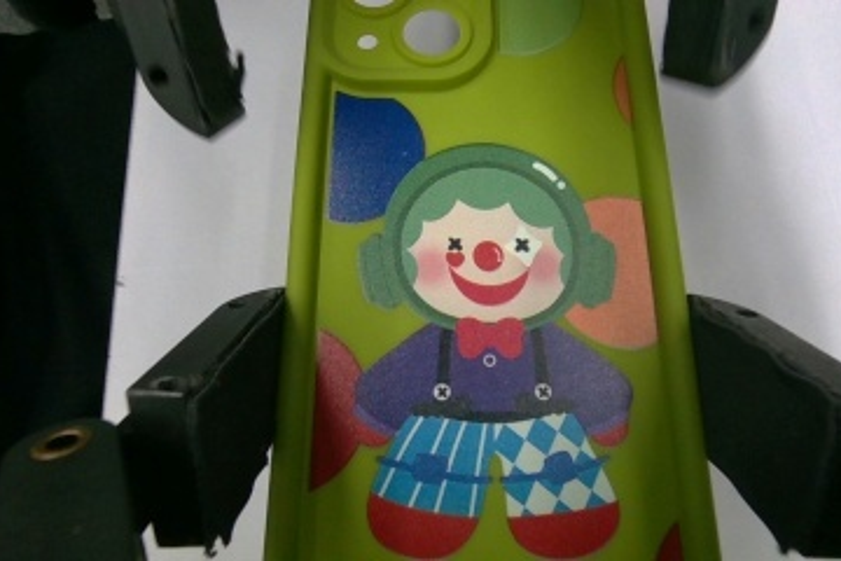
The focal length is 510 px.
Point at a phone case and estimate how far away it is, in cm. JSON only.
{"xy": [489, 417], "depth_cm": 7.7}
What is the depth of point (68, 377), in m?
0.238
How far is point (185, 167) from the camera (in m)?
0.185
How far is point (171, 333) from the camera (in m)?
0.168
